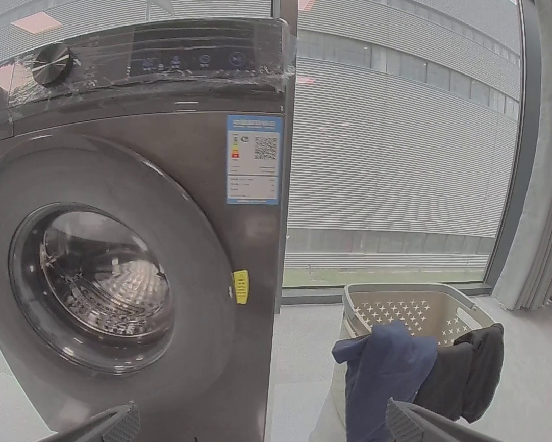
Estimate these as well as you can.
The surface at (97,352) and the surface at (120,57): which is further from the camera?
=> surface at (97,352)
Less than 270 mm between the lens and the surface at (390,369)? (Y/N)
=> N
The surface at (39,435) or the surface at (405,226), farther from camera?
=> surface at (405,226)
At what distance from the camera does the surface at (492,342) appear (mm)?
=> 468
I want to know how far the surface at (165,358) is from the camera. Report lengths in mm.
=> 362
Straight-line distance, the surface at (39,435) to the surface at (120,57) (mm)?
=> 897
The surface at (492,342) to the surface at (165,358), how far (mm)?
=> 686
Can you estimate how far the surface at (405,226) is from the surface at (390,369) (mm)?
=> 1033
